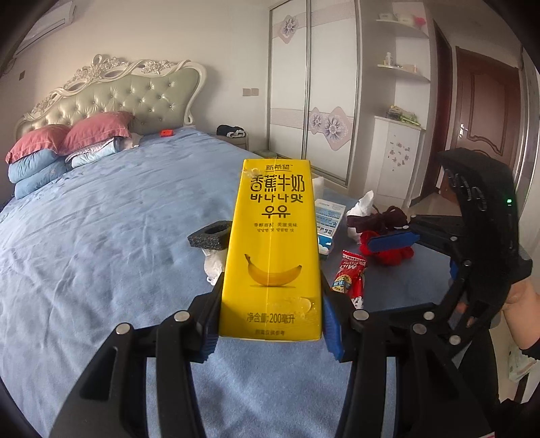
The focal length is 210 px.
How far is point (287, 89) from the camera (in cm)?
178.2
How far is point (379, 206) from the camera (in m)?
1.59
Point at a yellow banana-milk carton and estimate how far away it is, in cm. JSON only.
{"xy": [273, 249], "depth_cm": 10.4}
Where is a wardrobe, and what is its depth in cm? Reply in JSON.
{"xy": [314, 88], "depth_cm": 153.0}
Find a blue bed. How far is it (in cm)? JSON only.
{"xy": [101, 243], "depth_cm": 28.6}
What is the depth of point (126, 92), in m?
1.20
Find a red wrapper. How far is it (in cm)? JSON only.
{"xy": [349, 278], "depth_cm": 20.0}
